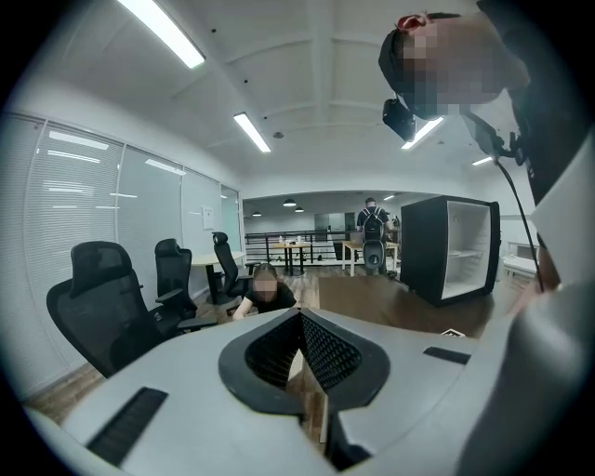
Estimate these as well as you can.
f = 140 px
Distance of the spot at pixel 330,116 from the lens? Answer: around 8.4 ft
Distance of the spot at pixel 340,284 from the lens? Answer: around 2.9 ft
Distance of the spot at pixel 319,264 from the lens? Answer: around 13.4 ft
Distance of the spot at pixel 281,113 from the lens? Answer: around 8.2 ft
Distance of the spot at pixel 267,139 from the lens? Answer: around 10.9 ft
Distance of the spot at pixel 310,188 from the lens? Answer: around 12.2 ft
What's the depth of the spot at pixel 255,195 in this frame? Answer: around 12.9 ft
